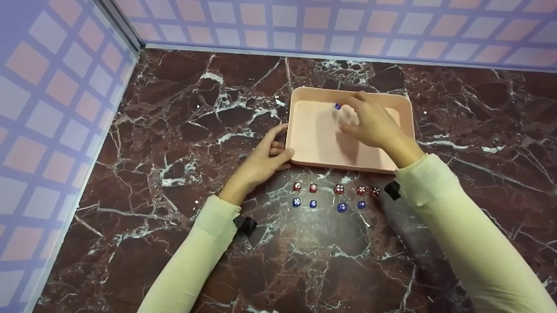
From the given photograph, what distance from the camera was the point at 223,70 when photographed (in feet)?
1.979

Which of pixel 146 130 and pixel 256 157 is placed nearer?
pixel 256 157

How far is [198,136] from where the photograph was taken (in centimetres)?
53.6

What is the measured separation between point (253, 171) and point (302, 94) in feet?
0.846

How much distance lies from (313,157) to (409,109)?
0.237m

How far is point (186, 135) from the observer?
537 mm

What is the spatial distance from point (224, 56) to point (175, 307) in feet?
1.872

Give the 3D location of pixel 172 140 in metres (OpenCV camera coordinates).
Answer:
(-0.251, -0.048, 0.530)

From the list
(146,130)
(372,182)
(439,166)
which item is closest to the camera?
(439,166)

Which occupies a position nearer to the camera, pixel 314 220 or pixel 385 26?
pixel 314 220

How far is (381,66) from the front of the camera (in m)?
0.604

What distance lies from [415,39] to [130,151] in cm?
74.4

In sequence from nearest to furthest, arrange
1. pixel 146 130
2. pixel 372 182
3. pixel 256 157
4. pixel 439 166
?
pixel 439 166 < pixel 256 157 < pixel 372 182 < pixel 146 130

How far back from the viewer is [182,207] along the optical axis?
475mm

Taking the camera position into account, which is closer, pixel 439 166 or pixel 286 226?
pixel 439 166

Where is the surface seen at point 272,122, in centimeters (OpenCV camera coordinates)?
(-2.0, -9.3, 54.7)

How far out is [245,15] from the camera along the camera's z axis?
1.856 feet

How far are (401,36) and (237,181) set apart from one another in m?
0.548

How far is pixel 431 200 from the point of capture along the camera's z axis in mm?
338

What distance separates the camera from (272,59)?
0.616m

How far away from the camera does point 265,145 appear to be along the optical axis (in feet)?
1.469

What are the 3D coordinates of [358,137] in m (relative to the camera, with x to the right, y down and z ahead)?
(0.146, -0.045, 0.431)

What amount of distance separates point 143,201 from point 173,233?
0.326 ft
